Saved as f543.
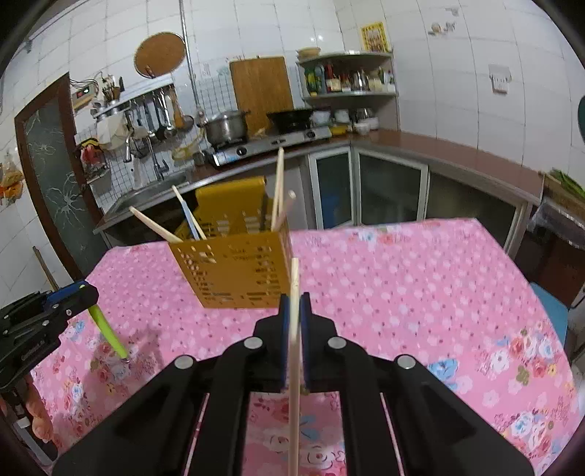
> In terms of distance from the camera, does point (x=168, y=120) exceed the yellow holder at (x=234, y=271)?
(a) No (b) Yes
(b)
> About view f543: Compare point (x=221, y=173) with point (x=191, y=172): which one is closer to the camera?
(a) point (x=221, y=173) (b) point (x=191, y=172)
(a)
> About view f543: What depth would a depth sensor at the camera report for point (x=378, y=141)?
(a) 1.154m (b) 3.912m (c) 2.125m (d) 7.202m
(a)
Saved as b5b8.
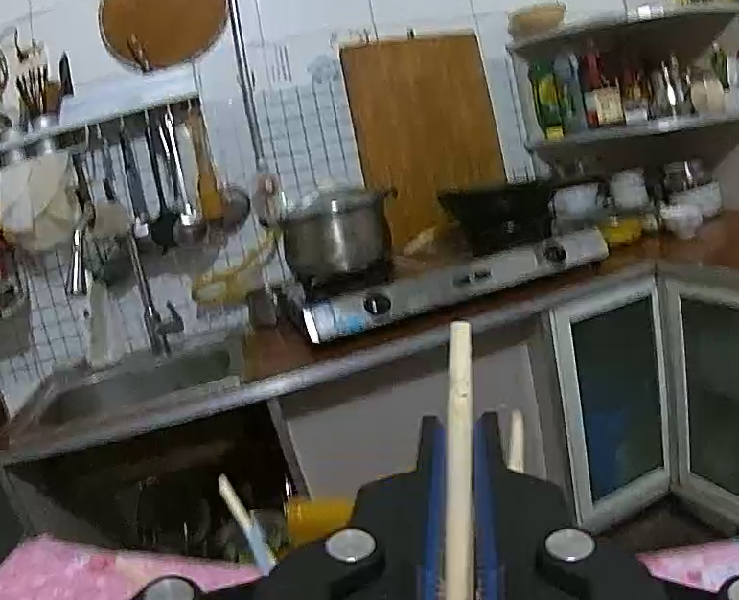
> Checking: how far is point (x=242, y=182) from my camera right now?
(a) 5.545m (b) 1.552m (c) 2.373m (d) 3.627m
(b)
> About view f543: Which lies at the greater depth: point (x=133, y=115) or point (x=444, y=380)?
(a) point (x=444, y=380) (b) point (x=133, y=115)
(b)
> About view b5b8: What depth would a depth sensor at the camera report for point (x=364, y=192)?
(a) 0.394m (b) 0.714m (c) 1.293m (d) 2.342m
(c)
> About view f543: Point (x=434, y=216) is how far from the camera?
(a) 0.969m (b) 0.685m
(a)
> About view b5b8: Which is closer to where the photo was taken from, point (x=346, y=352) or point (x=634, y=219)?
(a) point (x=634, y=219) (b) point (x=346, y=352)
(b)
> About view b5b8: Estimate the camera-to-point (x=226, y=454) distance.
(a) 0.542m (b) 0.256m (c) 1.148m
(c)
